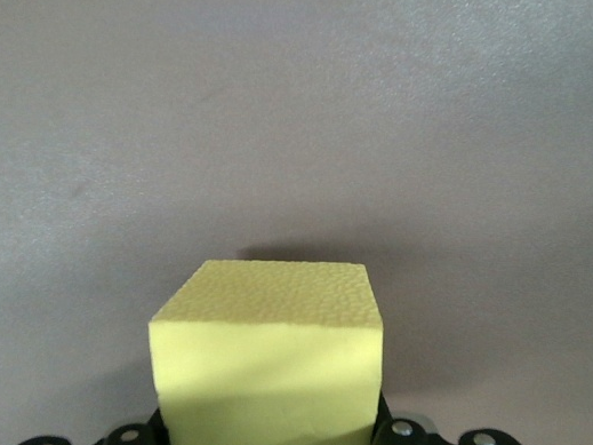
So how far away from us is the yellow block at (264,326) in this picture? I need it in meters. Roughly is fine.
0.10

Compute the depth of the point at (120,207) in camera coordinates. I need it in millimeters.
182

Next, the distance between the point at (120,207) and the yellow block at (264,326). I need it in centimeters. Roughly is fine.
11

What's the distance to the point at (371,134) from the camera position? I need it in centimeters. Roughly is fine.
17

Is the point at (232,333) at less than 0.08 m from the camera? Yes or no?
no

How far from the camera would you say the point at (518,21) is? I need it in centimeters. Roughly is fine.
16

